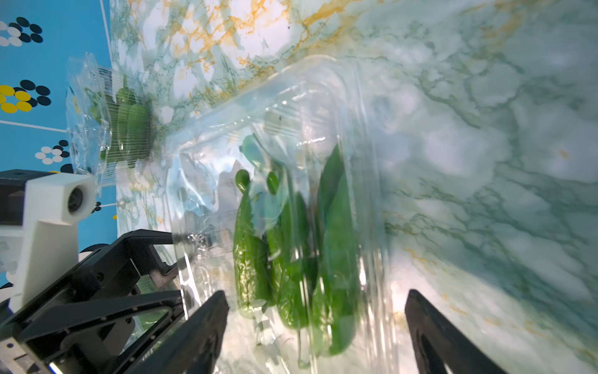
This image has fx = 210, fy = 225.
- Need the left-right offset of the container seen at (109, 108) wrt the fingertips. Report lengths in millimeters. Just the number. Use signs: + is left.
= 289
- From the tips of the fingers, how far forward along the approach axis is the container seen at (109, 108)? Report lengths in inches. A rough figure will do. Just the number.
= 10
